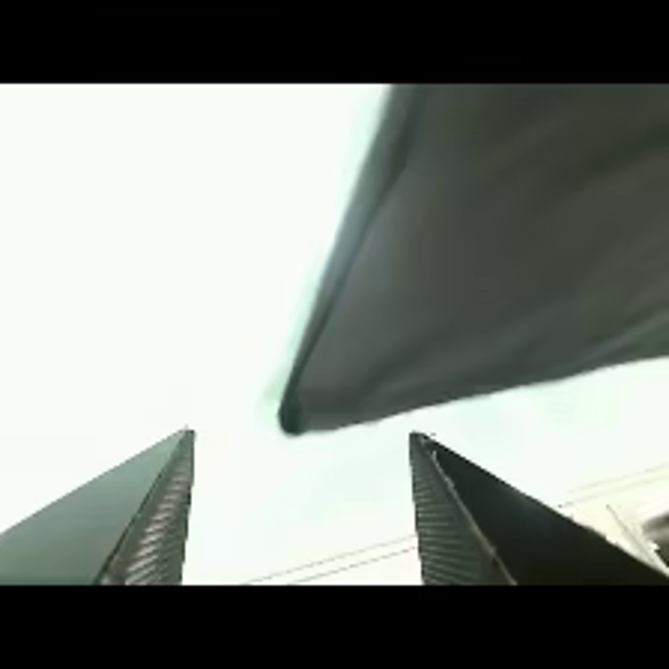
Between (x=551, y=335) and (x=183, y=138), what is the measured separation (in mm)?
230

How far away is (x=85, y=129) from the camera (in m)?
0.179

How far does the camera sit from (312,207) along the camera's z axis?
0.752 ft

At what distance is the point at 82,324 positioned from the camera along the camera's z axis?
225 millimetres

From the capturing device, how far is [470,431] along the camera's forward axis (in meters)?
0.398

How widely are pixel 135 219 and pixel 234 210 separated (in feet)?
0.098

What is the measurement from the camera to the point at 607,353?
39.8cm

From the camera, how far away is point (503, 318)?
1.069ft

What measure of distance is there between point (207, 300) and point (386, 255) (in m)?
0.068

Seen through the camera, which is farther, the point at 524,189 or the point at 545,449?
the point at 545,449

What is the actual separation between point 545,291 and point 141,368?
18.2cm

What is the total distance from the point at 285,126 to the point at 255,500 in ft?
0.679

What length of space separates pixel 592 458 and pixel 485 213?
31.0 cm

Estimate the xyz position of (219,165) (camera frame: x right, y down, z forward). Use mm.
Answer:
(-26, -51, 203)

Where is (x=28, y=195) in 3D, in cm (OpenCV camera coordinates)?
(-7.3, -3.9, 18.6)

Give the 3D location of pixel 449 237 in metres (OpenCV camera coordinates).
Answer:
(0.052, -0.041, 0.270)

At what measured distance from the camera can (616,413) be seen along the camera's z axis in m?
0.470

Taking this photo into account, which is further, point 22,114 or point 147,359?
point 147,359

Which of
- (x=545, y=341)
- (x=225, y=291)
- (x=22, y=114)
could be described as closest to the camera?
(x=22, y=114)

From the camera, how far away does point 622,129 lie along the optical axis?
0.868 feet

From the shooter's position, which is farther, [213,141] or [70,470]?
[70,470]

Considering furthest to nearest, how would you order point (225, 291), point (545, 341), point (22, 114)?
point (545, 341), point (225, 291), point (22, 114)

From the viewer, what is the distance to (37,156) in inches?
7.04
